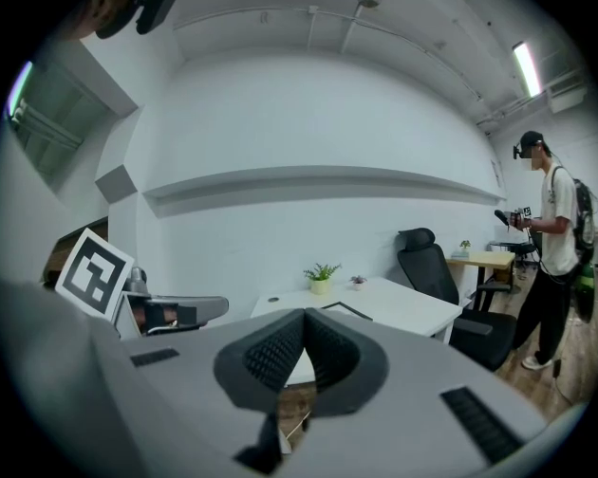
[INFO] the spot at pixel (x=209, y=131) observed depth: 67 centimetres.
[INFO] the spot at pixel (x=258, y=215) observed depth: 86 centimetres.
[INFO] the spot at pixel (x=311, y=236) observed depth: 90 centimetres.
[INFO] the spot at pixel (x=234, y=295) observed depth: 83 centimetres.
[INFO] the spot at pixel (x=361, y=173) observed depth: 86 centimetres.
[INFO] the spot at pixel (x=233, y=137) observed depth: 68 centimetres.
